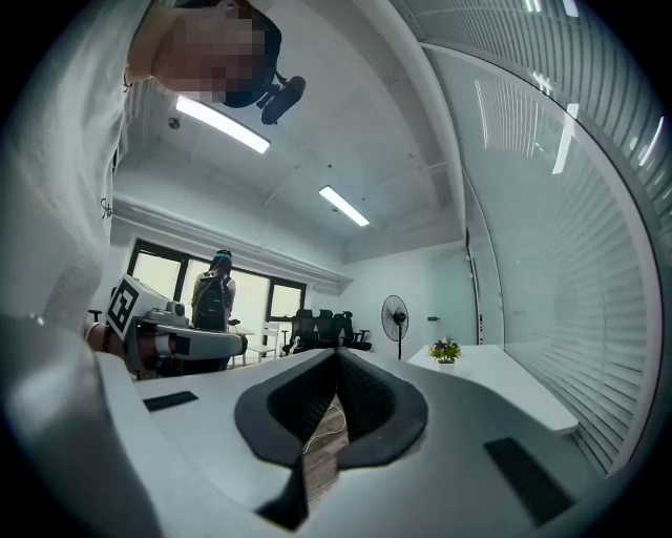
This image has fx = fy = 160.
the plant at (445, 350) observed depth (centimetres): 53.8
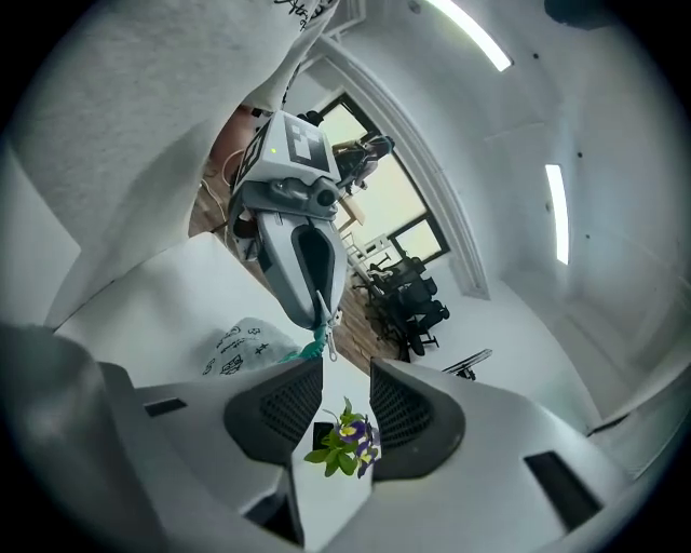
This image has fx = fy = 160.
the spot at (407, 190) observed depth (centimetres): 261.5
